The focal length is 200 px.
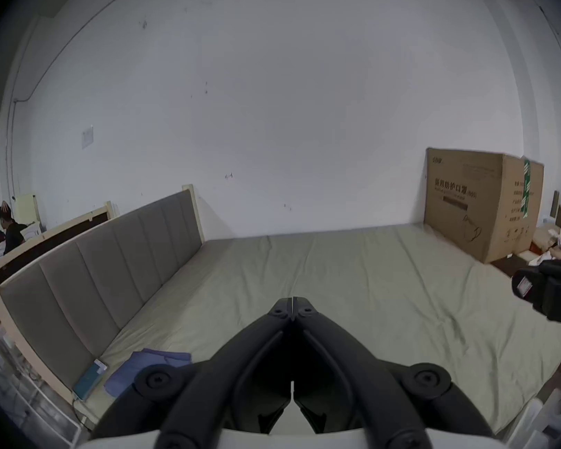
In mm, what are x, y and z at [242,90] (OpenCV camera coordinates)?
(-225, -762, 947)

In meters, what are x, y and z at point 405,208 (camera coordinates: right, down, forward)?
(0.795, -0.097, 1.091)

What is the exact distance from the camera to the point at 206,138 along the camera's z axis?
3.470 ft

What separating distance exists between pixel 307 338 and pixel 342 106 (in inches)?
45.70

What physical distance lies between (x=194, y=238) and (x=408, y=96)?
1565 millimetres

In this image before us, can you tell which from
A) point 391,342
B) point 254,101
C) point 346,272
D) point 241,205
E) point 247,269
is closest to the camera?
point 391,342

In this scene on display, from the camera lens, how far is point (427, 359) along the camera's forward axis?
0.310m

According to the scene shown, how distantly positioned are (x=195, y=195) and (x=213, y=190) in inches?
5.30

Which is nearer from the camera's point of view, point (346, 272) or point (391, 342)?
point (391, 342)

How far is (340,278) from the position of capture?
2.313ft

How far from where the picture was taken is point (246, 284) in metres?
0.747

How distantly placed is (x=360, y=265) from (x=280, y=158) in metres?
0.708

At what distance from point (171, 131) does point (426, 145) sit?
163.1 centimetres

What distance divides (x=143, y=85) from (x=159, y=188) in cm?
78.5

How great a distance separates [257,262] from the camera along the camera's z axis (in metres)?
0.906

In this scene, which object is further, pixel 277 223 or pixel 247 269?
pixel 277 223

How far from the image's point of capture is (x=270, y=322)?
83mm

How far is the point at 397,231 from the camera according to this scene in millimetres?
1016

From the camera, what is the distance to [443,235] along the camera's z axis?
875 millimetres

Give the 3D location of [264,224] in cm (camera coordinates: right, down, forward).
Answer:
(-10.1, 0.1, 120.7)

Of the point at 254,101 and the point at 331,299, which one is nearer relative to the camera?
the point at 331,299

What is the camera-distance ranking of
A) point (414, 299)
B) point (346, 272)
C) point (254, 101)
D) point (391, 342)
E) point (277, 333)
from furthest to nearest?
1. point (254, 101)
2. point (346, 272)
3. point (414, 299)
4. point (391, 342)
5. point (277, 333)

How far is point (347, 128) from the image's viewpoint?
3.201 feet
